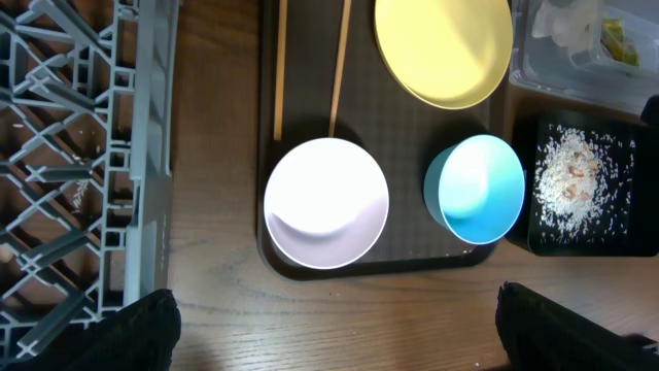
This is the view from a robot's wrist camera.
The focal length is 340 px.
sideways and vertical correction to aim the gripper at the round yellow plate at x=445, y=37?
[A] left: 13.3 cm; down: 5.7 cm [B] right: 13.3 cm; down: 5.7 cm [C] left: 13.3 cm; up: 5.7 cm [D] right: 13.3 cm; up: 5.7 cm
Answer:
[D] right: 13.3 cm; up: 5.7 cm
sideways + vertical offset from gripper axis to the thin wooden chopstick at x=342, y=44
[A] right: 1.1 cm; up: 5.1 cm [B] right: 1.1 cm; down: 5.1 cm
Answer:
[A] right: 1.1 cm; up: 5.1 cm
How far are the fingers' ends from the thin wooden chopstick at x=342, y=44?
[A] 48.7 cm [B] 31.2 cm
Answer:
[B] 31.2 cm
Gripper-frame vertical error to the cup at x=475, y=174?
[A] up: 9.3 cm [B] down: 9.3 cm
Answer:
[B] down: 9.3 cm
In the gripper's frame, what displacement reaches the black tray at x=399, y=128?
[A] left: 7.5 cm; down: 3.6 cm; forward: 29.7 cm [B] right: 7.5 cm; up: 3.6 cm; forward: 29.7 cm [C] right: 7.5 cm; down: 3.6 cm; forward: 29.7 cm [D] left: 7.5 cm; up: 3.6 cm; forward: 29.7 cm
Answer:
[C] right: 7.5 cm; down: 3.6 cm; forward: 29.7 cm
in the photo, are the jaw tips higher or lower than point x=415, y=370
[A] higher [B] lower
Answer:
[A] higher
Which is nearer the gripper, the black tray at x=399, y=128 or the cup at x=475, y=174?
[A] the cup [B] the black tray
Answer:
[B] the black tray
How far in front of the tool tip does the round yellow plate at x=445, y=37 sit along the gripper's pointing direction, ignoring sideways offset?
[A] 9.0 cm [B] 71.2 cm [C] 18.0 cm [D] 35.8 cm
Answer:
[D] 35.8 cm
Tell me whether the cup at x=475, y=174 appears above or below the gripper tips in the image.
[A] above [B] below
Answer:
[A] above
